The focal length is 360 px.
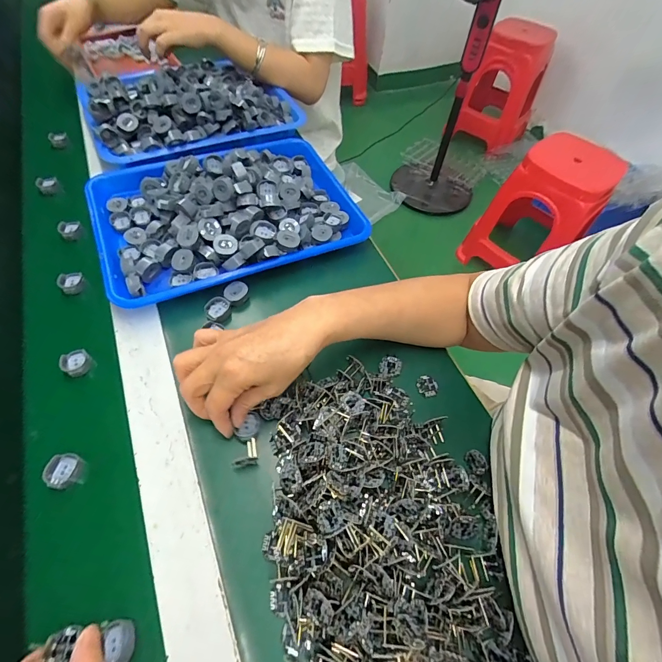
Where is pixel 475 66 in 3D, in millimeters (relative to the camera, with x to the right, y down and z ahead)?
(554, -1014, 1375)

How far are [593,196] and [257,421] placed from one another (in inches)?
49.57

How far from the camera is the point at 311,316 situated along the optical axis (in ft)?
1.044

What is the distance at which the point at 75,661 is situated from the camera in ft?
0.795

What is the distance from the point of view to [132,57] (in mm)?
722

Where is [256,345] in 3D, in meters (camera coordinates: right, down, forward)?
(-0.064, 0.012, 0.309)

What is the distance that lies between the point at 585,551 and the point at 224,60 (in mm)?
833

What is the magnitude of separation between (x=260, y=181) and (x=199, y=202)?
8.5 centimetres

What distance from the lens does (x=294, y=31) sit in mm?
630

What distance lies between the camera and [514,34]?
166.9 centimetres

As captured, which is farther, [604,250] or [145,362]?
[145,362]

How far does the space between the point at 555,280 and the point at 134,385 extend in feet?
1.326

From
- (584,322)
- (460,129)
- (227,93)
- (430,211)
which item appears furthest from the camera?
(460,129)

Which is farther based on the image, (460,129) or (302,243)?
(460,129)

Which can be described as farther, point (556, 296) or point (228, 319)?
point (228, 319)

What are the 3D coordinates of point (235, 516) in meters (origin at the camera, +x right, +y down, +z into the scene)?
(-0.085, 0.165, 0.319)

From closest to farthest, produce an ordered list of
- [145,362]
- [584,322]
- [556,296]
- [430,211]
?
[584,322]
[556,296]
[145,362]
[430,211]

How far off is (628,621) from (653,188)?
179.8cm

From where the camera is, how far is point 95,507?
32.4cm

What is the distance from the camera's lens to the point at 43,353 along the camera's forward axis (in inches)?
15.98

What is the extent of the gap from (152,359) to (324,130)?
70.6cm

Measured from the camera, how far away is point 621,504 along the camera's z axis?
0.236 meters

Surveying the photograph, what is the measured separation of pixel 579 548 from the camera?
242 mm
